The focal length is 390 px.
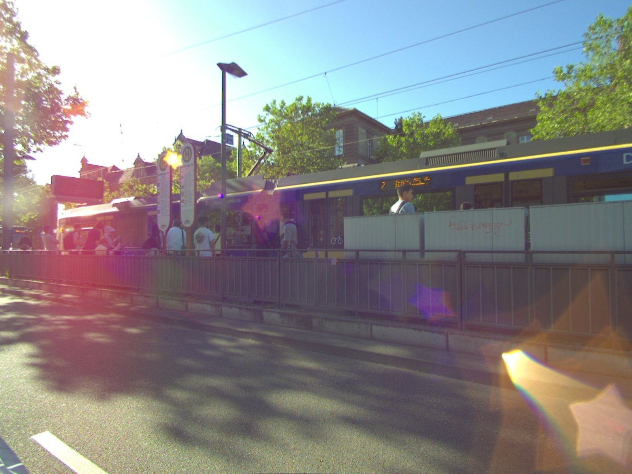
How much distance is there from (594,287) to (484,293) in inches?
39.8

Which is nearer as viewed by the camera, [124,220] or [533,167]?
[533,167]

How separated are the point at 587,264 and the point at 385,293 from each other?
2215 mm

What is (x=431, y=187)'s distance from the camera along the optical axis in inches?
345

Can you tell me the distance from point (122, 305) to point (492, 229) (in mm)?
7765

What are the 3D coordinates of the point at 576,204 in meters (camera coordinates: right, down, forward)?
(2.70, -0.33, 4.24)

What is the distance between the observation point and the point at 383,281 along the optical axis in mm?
5371

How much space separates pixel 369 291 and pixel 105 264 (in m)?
7.22

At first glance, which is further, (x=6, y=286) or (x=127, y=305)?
(x=6, y=286)

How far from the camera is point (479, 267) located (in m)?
4.69

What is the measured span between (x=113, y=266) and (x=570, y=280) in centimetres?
917

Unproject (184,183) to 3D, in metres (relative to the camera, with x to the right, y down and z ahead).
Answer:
(-2.76, -1.09, 8.14)

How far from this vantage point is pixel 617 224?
4.08 metres

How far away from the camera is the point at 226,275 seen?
276 inches

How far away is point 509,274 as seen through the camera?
4.51m

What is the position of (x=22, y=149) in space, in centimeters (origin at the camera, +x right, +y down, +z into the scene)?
(-1450, -422, 1872)

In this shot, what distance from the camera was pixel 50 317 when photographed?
8077 mm

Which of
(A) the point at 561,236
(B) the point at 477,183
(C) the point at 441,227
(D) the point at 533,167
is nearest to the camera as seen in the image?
(A) the point at 561,236

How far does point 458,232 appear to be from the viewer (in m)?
4.94

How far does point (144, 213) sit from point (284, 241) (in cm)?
1098

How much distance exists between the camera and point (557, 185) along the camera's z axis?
293 inches

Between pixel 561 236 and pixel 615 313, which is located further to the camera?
pixel 561 236

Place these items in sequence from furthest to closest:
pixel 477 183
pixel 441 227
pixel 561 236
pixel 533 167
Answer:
pixel 477 183 → pixel 533 167 → pixel 441 227 → pixel 561 236
